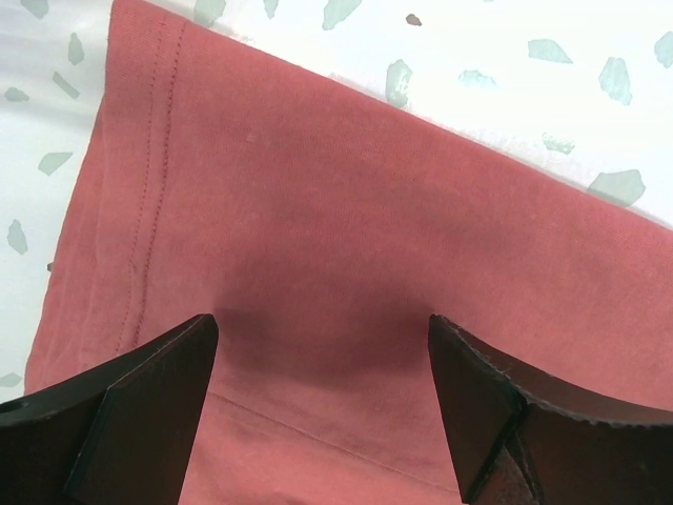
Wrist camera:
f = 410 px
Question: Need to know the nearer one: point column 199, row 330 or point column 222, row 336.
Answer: point column 199, row 330

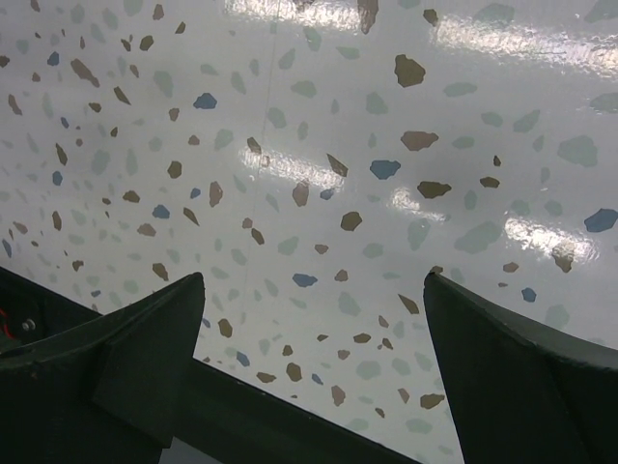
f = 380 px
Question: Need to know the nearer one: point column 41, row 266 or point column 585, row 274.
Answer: point column 585, row 274

